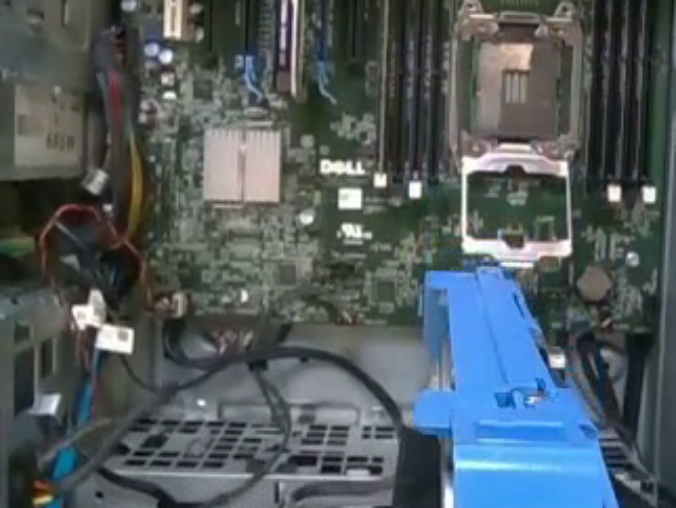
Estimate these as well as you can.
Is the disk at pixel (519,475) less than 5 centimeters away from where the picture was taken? No
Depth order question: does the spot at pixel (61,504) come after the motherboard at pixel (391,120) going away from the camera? No
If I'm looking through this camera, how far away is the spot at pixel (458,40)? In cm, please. Around 48.1 centimeters
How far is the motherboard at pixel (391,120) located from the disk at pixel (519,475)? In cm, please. Around 39.0 centimeters
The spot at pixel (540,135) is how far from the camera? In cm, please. Around 47.9 centimeters
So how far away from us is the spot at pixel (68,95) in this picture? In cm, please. Around 45.0 centimeters
